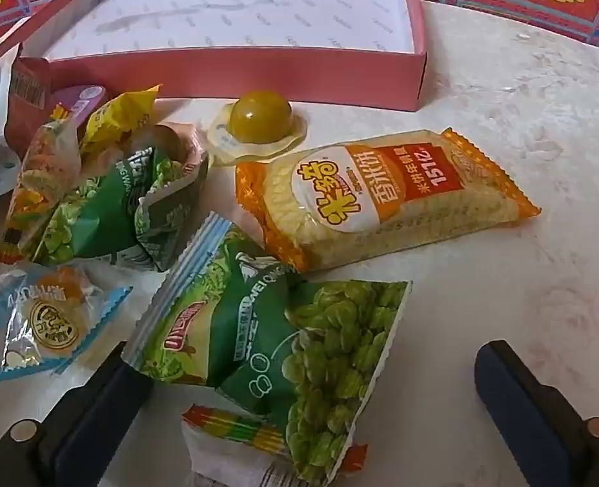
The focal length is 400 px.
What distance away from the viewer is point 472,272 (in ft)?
0.421

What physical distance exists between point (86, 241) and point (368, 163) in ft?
0.302

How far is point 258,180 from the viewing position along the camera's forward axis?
0.136m

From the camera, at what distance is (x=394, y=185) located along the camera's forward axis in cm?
12.3

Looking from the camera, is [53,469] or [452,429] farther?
[452,429]

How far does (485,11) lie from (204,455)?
358 mm

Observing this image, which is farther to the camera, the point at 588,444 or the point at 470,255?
the point at 470,255

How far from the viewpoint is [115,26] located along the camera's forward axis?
0.249 m

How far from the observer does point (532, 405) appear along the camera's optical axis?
0.072 meters

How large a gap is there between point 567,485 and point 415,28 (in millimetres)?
212

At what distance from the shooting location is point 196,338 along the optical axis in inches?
3.71

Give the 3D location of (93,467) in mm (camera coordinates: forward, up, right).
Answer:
(71, -51, -47)

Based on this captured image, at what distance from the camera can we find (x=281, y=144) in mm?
163

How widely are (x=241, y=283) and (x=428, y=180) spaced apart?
7.0 centimetres

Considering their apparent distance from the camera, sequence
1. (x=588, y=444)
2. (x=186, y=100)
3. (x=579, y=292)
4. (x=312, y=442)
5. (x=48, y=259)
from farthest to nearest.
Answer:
(x=186, y=100) → (x=579, y=292) → (x=48, y=259) → (x=312, y=442) → (x=588, y=444)

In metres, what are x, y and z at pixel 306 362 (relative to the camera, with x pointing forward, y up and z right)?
(0.081, -0.025, 0.001)

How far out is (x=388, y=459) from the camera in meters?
0.097
